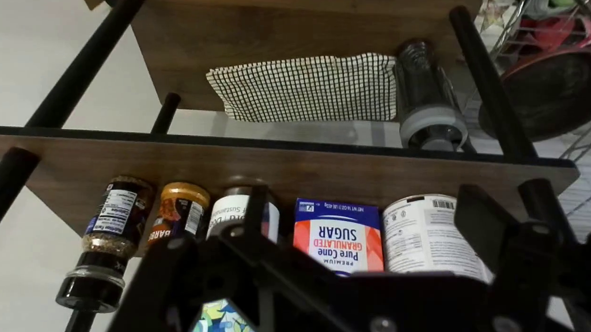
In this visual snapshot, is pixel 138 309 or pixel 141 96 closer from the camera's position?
pixel 138 309

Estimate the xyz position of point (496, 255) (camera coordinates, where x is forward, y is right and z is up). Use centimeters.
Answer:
(12.8, 7.5, -3.3)

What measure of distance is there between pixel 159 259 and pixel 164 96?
2.450ft

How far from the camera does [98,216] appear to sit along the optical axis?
36.7 centimetres

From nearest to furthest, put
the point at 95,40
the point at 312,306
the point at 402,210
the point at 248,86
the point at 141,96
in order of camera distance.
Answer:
the point at 312,306
the point at 402,210
the point at 95,40
the point at 248,86
the point at 141,96

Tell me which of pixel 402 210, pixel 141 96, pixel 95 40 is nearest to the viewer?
pixel 402 210

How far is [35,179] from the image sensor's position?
0.41 m

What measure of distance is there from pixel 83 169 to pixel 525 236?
0.41 m

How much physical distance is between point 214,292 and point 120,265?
0.940 ft

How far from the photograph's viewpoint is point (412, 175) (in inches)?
14.02

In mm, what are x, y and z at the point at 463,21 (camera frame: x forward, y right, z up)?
(585, 284, 245)

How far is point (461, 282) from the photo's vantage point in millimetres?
94

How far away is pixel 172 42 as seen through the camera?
0.66 metres

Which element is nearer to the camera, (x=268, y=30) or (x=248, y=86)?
(x=268, y=30)

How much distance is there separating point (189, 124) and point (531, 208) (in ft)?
2.52

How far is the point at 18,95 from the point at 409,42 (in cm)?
113.8

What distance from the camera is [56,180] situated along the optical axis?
41.0cm

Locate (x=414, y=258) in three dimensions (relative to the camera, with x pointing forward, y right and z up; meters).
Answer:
(0.347, 0.120, -0.093)

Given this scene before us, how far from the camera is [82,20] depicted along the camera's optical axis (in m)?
1.30

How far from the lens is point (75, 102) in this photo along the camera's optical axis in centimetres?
44.4

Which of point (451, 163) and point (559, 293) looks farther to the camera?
point (451, 163)

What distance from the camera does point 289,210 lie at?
1.390 ft
